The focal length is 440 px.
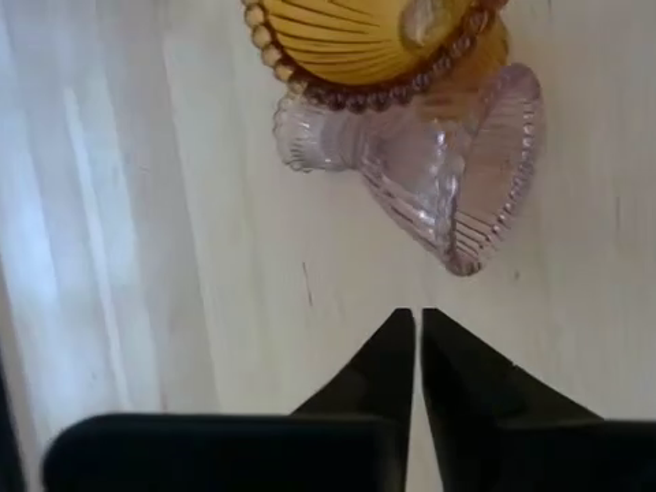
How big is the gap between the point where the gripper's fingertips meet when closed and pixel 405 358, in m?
0.033

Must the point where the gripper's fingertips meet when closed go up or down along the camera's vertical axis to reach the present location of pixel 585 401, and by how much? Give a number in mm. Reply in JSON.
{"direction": "down", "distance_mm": 42}

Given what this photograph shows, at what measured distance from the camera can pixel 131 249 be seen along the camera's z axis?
0.944 feet

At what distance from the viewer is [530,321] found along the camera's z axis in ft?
0.565

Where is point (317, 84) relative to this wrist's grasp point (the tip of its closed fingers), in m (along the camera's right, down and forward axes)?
(-0.024, -0.061, 0.004)

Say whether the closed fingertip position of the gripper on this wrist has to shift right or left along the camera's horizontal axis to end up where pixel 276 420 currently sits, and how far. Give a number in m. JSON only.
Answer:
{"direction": "left", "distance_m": 0.025}

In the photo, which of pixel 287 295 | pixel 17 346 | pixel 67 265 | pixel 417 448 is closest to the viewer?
pixel 417 448

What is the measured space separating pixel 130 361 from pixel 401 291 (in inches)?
7.85

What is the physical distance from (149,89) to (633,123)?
24.4 cm

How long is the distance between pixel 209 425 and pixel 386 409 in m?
0.030

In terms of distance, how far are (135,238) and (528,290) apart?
0.229m

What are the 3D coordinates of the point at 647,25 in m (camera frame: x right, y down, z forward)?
(0.110, -0.076, 0.141)

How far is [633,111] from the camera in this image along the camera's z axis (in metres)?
0.146

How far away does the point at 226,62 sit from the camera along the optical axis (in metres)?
0.233

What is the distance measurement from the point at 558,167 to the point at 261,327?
0.166 m

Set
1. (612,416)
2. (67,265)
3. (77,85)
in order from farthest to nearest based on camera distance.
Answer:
1. (67,265)
2. (77,85)
3. (612,416)

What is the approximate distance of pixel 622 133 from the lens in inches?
5.84

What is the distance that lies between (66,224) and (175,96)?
0.132m

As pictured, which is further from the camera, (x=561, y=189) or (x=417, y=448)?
(x=417, y=448)

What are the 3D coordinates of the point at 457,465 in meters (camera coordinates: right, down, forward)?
(0.022, 0.037, 0.072)

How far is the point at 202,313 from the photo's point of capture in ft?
0.866

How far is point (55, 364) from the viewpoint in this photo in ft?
1.137

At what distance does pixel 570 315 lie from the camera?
164 millimetres

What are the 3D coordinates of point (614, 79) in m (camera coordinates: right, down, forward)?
(0.102, -0.059, 0.148)

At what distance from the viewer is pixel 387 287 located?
0.665 feet

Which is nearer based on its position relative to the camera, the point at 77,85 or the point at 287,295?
the point at 287,295
